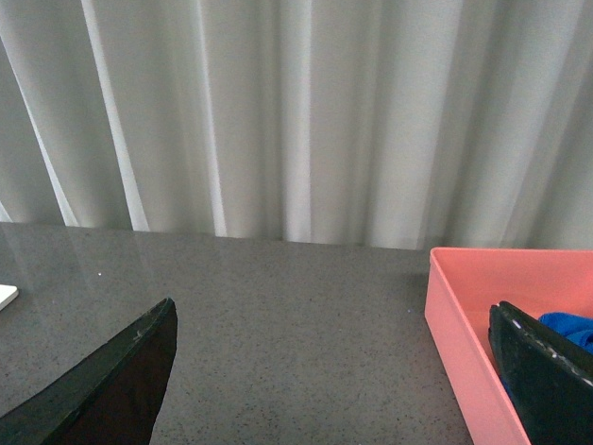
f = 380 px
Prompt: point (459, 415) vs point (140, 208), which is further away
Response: Point (140, 208).

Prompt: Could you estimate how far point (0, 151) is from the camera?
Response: 70.8 centimeters.

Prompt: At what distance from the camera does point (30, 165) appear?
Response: 72.3 centimeters.

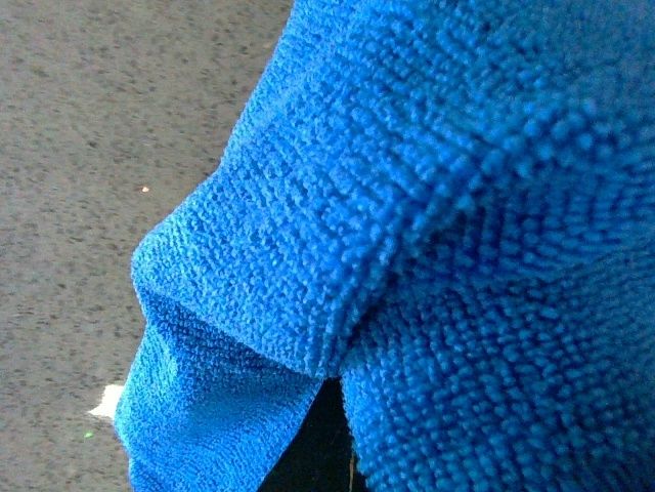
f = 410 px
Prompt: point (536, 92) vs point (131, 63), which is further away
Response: Point (131, 63).

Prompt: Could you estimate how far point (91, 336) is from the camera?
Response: 20.7 centimeters.

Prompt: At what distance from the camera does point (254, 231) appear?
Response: 6.2 centimeters.

